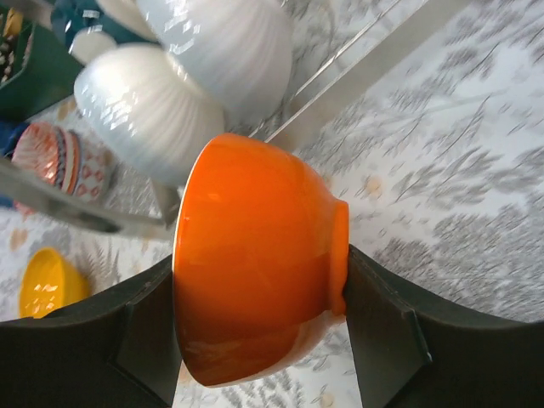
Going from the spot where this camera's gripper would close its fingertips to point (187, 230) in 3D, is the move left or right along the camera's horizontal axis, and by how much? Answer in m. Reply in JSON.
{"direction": "left", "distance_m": 0.026}

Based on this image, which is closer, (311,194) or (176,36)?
(311,194)

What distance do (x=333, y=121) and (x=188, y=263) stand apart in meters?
0.213

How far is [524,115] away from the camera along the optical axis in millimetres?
207

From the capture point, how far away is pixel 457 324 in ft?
0.202

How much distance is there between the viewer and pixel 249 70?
20.0 cm

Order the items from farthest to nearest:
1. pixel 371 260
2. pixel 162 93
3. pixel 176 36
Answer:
1. pixel 162 93
2. pixel 176 36
3. pixel 371 260

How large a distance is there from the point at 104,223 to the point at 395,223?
207 mm

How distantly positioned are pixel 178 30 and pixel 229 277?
149mm

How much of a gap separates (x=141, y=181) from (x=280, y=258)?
0.360 meters

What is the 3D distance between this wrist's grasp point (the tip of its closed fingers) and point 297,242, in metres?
0.036

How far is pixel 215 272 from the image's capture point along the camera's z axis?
0.108 metres

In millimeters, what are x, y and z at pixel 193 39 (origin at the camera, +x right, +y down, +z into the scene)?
(-44, -94, 186)

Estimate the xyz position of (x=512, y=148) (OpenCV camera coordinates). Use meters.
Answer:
(0.152, -0.037, 0.208)

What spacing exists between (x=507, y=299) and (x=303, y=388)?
15.8cm

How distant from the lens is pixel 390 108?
0.842ft

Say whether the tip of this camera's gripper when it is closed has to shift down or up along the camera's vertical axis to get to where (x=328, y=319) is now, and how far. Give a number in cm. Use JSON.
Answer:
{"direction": "down", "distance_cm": 2.5}

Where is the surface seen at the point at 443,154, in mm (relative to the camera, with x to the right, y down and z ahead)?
(119, -37, 230)

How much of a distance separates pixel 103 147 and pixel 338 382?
44.8 centimetres

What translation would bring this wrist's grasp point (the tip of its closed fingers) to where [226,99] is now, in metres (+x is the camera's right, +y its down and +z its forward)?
(-0.027, -0.086, 0.058)

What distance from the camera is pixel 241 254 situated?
0.110 m

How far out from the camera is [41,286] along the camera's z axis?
464mm

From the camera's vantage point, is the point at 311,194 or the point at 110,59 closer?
the point at 311,194

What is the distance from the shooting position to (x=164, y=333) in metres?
0.098

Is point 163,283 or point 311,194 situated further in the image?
point 311,194

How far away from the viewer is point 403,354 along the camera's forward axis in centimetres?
7.6

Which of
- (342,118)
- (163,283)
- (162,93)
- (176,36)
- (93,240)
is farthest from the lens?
(93,240)
